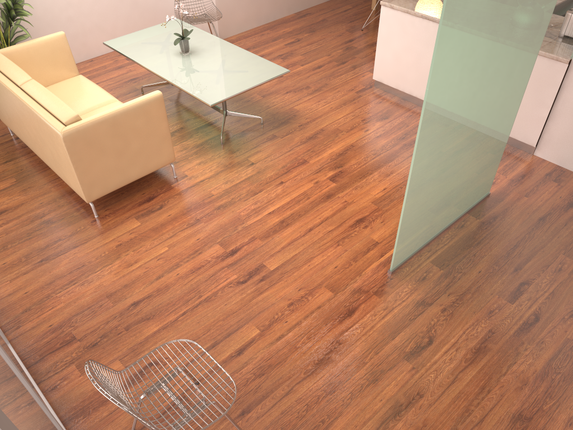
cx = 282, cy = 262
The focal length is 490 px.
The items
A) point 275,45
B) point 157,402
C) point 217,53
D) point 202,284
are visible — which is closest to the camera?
point 157,402

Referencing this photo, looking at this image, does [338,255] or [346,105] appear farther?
[346,105]

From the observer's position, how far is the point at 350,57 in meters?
6.10

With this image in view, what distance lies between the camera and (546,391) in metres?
2.90

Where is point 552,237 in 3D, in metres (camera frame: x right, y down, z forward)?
(2.08, -0.20, 3.81)

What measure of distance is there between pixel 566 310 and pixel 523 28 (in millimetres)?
1819

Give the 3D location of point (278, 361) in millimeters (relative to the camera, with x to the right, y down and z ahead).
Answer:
(-29, 616, 3076)

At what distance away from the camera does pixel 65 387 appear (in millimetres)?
2980

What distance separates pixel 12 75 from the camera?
13.4 feet

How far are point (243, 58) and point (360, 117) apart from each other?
1309 mm

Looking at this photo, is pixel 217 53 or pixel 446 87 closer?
pixel 446 87

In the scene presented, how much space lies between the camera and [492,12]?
2.60 m

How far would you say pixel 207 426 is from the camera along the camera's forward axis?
7.49ft

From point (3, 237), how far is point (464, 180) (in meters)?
3.58

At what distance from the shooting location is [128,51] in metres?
5.00

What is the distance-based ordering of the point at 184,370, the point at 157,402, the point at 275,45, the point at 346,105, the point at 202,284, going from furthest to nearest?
the point at 275,45, the point at 346,105, the point at 202,284, the point at 157,402, the point at 184,370

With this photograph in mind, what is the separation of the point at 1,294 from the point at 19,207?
1.00 meters

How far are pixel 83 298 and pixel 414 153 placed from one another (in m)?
2.41

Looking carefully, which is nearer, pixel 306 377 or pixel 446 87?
pixel 446 87

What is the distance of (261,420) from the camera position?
2.81 meters

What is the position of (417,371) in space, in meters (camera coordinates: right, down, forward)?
(0.82, 0.66, 3.01)

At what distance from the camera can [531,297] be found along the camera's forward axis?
3401mm

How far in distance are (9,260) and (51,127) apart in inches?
41.4
